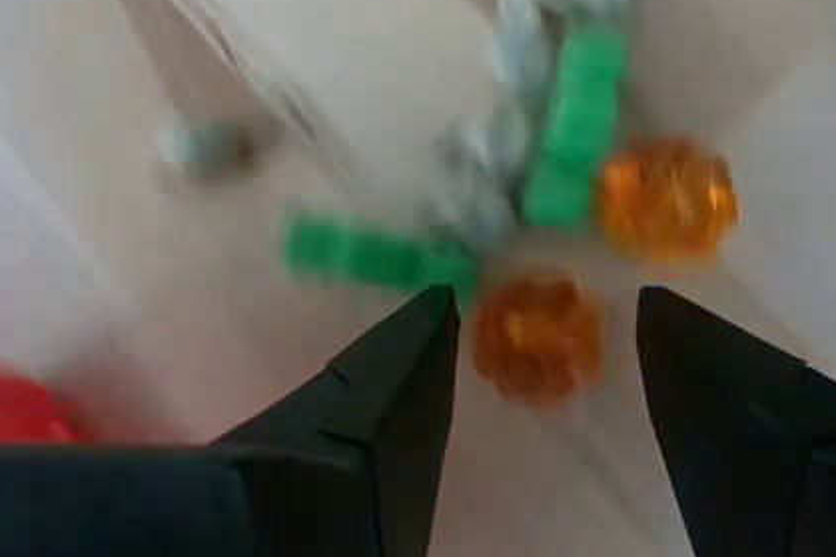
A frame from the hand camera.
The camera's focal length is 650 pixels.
> is the orange pumpkin at pixel [539, 328] over 0.032 m wide
no
> I want to know how far the orange pumpkin at pixel [539, 328] is from the camera. In metres, please. Number only.
0.113
